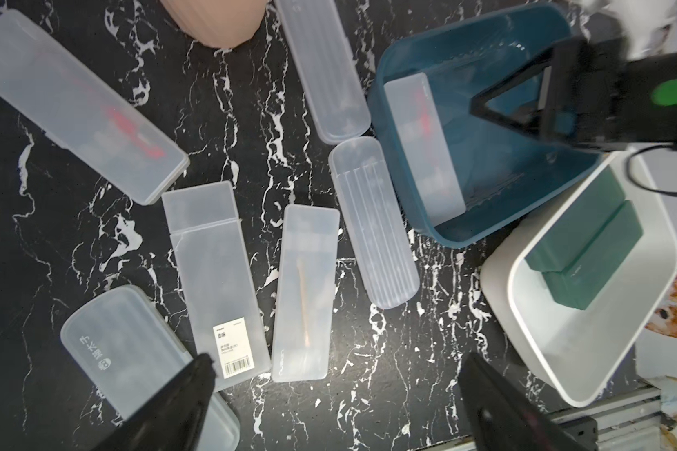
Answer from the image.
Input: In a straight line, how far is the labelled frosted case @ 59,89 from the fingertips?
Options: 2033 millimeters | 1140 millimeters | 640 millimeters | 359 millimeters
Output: 359 millimeters
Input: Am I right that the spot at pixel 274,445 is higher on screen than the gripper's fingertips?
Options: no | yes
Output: no
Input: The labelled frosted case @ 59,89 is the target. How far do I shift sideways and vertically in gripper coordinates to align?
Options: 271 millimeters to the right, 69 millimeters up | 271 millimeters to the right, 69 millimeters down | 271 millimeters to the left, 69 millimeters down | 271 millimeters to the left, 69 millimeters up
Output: 271 millimeters to the left, 69 millimeters up
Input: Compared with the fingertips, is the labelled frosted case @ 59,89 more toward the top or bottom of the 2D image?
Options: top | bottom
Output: top
